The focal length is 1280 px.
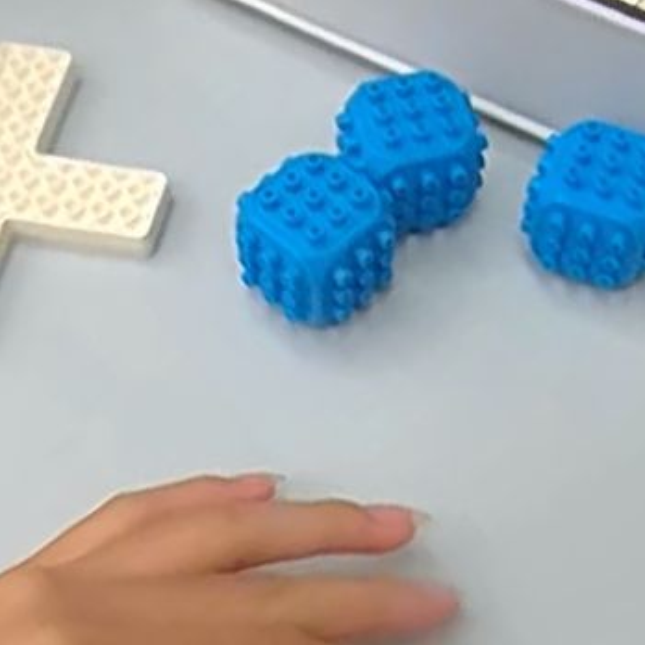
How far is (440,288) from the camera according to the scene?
35.4 centimetres

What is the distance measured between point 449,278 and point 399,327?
0.021m

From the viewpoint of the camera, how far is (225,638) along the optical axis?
251 millimetres

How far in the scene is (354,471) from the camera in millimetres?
331

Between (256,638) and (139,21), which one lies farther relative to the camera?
(139,21)

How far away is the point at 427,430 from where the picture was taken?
0.335 meters

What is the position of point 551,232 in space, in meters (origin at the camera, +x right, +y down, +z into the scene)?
(0.059, -0.023, 0.331)

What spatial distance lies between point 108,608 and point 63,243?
0.144 metres

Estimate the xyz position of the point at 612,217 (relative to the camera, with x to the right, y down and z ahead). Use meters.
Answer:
(0.073, -0.026, 0.323)

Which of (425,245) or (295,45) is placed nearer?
(425,245)

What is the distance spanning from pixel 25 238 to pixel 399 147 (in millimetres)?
109

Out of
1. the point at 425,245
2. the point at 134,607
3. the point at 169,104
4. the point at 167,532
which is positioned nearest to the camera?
the point at 134,607

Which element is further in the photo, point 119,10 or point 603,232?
point 119,10

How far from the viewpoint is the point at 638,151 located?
33.0 centimetres

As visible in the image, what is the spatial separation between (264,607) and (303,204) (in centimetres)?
10.7

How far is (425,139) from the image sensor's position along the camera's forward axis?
33.6cm

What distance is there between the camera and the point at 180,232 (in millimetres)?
365

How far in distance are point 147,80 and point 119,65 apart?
0.011 metres

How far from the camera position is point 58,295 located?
0.356 meters

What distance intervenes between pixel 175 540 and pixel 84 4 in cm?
21.1

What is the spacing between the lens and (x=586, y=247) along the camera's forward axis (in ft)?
1.085

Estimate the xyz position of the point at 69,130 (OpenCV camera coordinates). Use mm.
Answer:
(-75, -57, 385)

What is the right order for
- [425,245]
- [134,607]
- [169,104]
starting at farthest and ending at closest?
1. [169,104]
2. [425,245]
3. [134,607]
